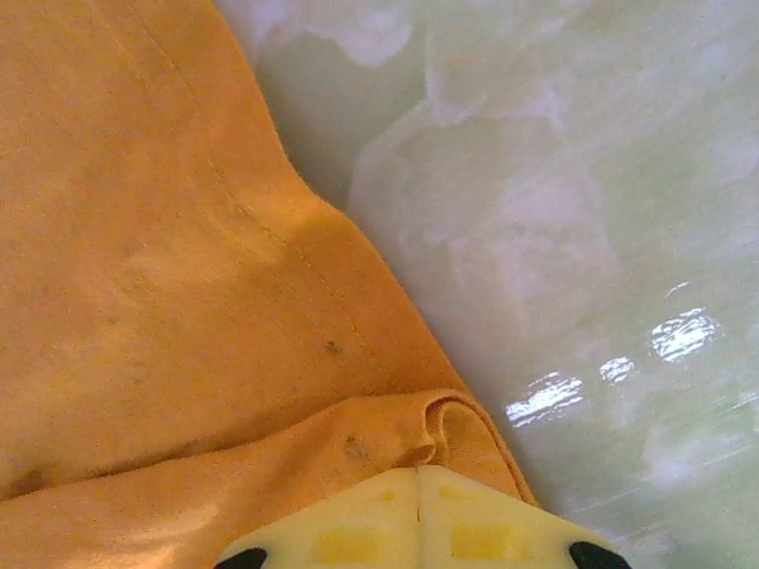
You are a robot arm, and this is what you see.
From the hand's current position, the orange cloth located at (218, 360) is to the left.
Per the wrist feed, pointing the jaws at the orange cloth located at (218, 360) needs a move up.
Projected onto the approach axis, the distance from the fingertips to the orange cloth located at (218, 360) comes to 2.6 cm.
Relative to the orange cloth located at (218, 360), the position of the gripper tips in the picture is lower.
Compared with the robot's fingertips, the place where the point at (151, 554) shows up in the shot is lower.
